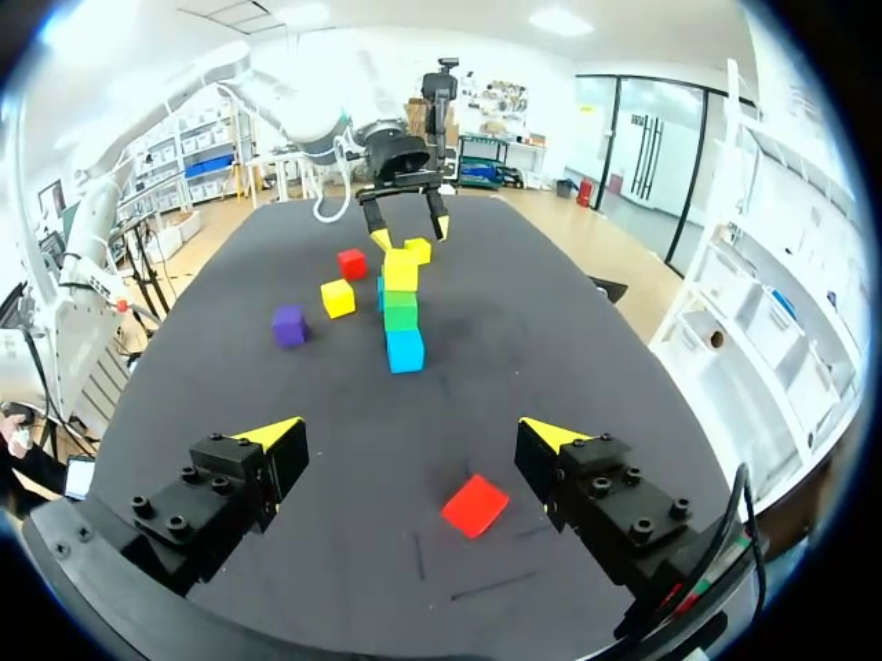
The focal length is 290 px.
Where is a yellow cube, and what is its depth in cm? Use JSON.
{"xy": [338, 295], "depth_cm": 31.6}
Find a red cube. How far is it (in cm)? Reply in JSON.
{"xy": [353, 262], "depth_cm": 38.0}
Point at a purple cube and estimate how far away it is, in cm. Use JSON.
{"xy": [290, 322], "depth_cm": 27.2}
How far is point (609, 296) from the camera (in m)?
0.859
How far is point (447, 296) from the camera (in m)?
0.372
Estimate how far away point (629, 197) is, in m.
3.224
